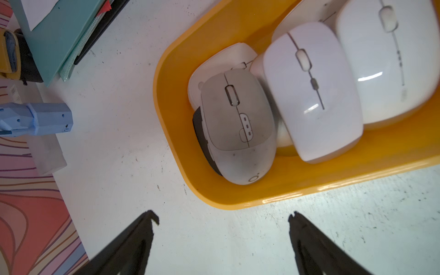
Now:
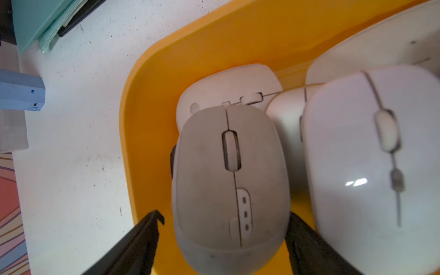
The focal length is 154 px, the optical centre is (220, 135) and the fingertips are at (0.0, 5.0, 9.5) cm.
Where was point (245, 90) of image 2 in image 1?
[233, 63]
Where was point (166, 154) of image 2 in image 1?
[188, 123]
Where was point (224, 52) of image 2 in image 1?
[215, 40]
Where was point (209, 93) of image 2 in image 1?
[209, 71]
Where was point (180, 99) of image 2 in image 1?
[189, 82]
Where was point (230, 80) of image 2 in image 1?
[222, 59]
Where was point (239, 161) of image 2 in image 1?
[238, 100]
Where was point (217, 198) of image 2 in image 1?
[229, 122]
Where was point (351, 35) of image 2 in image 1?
[293, 7]
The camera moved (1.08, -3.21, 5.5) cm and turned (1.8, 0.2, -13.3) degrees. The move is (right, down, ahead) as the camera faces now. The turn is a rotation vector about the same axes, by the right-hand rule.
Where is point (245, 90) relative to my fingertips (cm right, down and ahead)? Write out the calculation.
Match in image 1: (233, 63)
Lens distortion: small, but non-square pixels can throw off triangulation
Depth by eye ≈ 11.6 cm
Right of the camera ≈ 1.9 cm
Down from the camera ≈ -3.1 cm
Offset = (right, down, depth) - fingertips = (1.9, -3.1, 11.6) - (0.0, 5.0, 9.5) = (1.9, -8.1, 2.1) cm
Between the fingers? no
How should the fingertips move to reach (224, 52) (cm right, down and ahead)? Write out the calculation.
Match in image 1: (215, 40)
Lens distortion: small, but non-square pixels can throw off triangulation
Depth by eye ≈ 10.2 cm
Right of the camera ≈ 0.3 cm
Down from the camera ≈ -5.1 cm
Offset = (right, down, depth) - fingertips = (0.3, -5.1, 10.2) - (0.0, 5.0, 9.5) = (0.3, -10.1, 0.7) cm
Between the fingers? no
